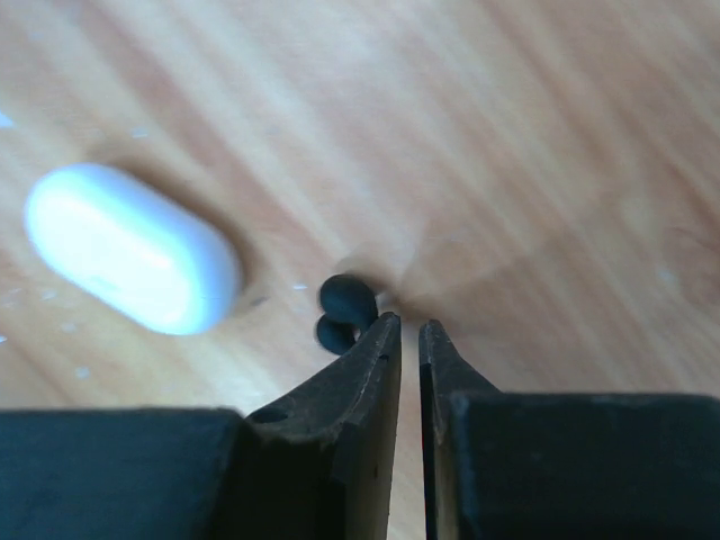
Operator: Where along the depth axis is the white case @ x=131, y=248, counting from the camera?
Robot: 13.7 centimetres
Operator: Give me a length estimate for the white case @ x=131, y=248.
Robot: 6.7 centimetres
